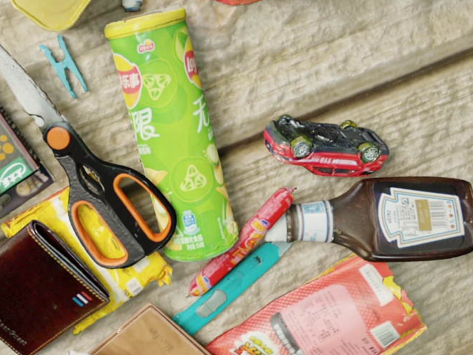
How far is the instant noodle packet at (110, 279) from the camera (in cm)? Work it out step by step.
Edge pixels: (50, 195), (125, 303)
Real size parallel to the image plane ≈ 11.8 cm
Size in the image = √((125 - 50)² + (303 - 195)²) = 131 px
Focal length ≈ 650 px
Depth = focal length × real size / size in the image = 650 × 11.8 / 131 = 58.5 cm
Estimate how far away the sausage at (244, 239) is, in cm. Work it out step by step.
Edge pixels: (294, 188), (192, 296)
Real size parallel to the image plane ≈ 13.8 cm
Size in the image = √((294 - 192)² + (296 - 188)²) = 149 px
Depth = focal length × real size / size in the image = 650 × 13.8 / 149 = 60.2 cm
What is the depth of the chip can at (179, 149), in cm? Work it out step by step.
Edge pixels: (142, 15), (202, 259)
Real size parallel to the image plane ≈ 22.0 cm
Size in the image = √((202 - 142)² + (259 - 15)²) = 251 px
Depth = focal length × real size / size in the image = 650 × 22.0 / 251 = 57.0 cm
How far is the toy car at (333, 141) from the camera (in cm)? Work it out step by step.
Edge pixels: (264, 140), (389, 151)
Real size parallel to the image plane ≈ 11.8 cm
Size in the image = √((389 - 264)² + (151 - 140)²) = 125 px
Depth = focal length × real size / size in the image = 650 × 11.8 / 125 = 61.4 cm
